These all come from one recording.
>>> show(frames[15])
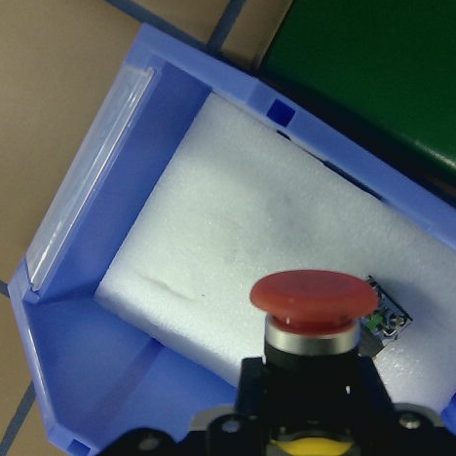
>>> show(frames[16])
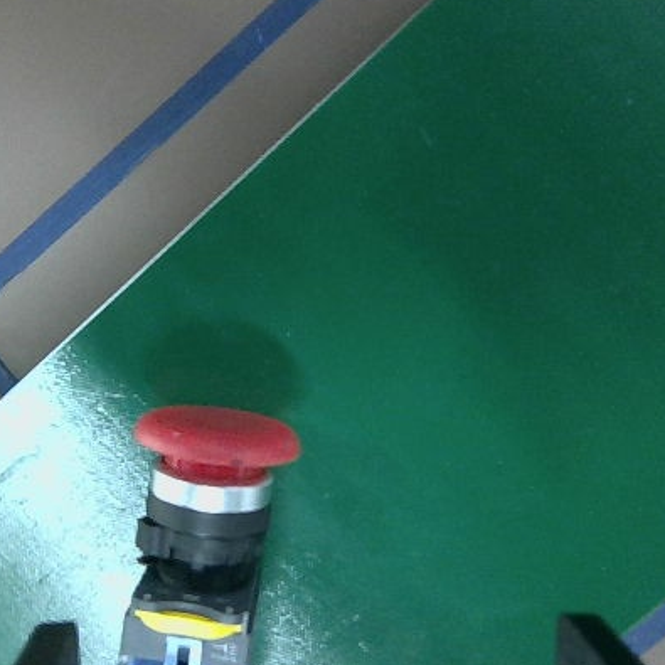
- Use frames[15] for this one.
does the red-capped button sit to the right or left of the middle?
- right
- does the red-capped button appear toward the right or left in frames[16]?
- left
